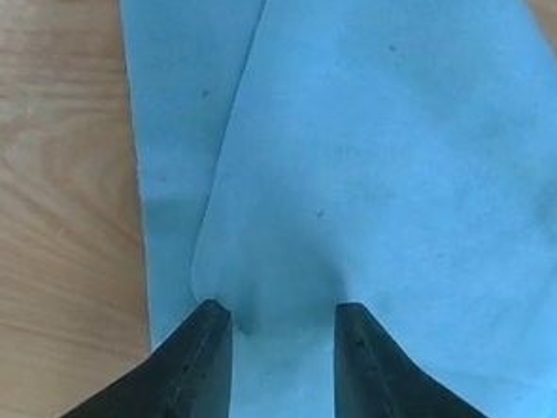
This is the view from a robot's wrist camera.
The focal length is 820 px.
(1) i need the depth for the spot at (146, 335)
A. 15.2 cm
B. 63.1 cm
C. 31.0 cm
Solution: A.
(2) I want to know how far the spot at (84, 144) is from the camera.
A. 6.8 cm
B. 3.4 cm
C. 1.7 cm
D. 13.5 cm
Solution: D.
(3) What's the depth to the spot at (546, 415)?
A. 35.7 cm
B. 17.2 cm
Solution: B.
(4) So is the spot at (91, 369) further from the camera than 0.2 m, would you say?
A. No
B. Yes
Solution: A.
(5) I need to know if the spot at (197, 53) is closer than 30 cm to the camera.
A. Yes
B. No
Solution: A.
